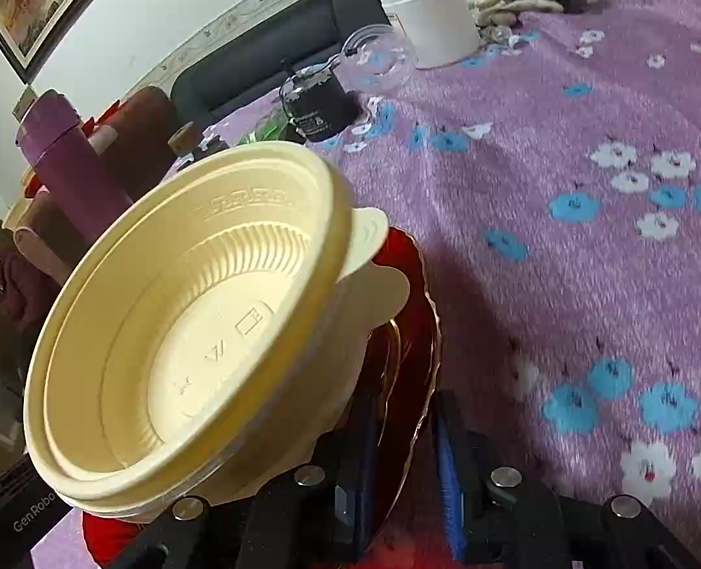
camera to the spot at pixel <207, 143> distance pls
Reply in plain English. I'd say 36.8 cm.
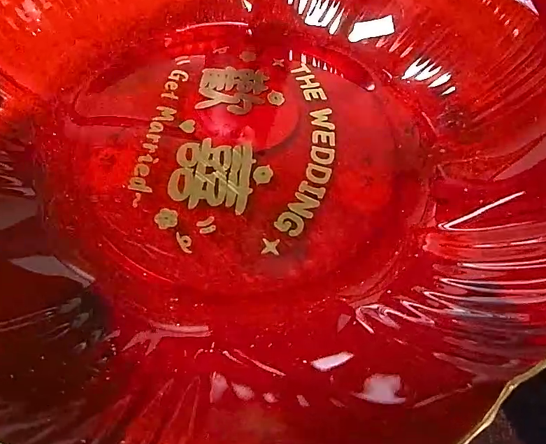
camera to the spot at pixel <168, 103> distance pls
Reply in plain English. I'd say 14.5 cm.
